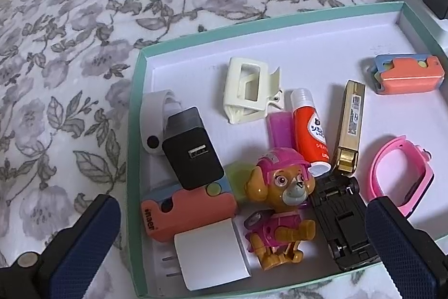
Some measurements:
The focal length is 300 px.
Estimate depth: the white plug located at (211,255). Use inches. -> 6.8 inches
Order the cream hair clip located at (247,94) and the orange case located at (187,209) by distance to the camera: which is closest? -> the orange case
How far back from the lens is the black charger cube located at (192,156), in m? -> 0.193 meters
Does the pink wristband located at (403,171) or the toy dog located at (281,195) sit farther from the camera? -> the pink wristband
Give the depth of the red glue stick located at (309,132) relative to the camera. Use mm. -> 214 millimeters
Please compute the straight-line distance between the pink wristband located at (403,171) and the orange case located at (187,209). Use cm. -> 17.0 centimeters
